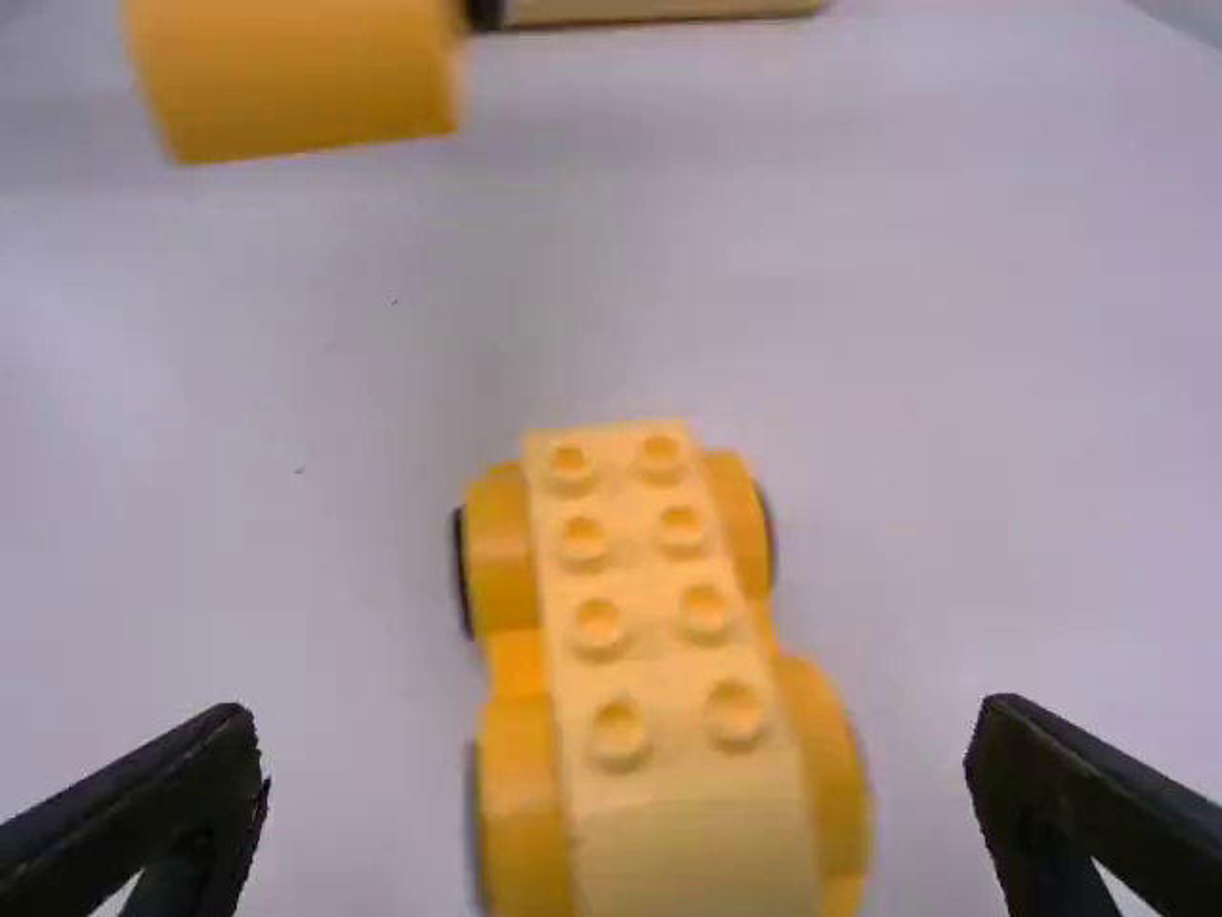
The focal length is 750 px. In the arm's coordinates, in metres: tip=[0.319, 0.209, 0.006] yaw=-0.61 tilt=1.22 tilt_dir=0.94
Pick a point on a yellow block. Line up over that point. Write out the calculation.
Yellow block: at (243, 77)
Going straight down, the gripper lands at: (617, 762)
Offset right in the image ≈ -0.041 m
Offset up in the image ≈ 0.043 m
Image right, in the arm's axes = (cos(yaw), sin(yaw)) = (cos(-0.61), sin(-0.61)) = (0.820, -0.573)
Image up, in the arm's axes = (-sin(yaw), cos(yaw)) = (0.573, 0.820)
Move = offset right * image right + offset up * image up = -0.041 * (0.820, -0.573) + 0.043 * (0.573, 0.820) = (-0.009, 0.059) m
Goal = tip + move = (0.319, 0.209) + (-0.009, 0.059) = (0.310, 0.268) m
Length of the move = sqrt((-0.009)^2 + 0.059^2) = 0.060 m
Already lined up (within 0.02 m)? 0.060 >= 0.02, so no
